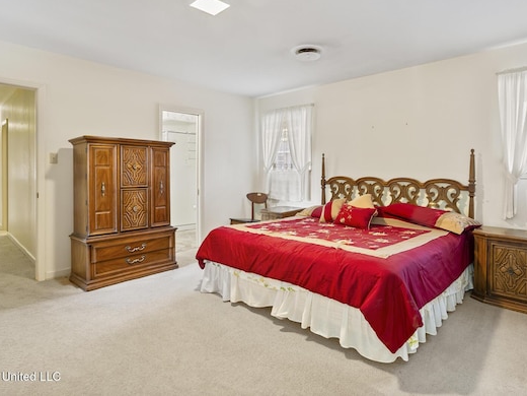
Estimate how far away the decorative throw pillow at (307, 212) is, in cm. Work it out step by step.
Edge pixels: (296, 213), (321, 215)
Physical size ≈ 33.4 cm
Apparent size = sqrt((321 - 296)^2 + (215 - 213)^2) = 25 px
Focal length ≈ 320 px
Depth = focal length * physical size / apparent size = 320 * 33.4 / 25 = 427.5 cm
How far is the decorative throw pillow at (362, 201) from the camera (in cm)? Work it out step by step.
Edge pixels: (347, 203), (374, 204)
Physical size ≈ 32.5 cm
Apparent size = sqrt((374 - 347)^2 + (204 - 203)^2) = 27 px
Depth = focal length * physical size / apparent size = 320 * 32.5 / 27 = 385.2 cm
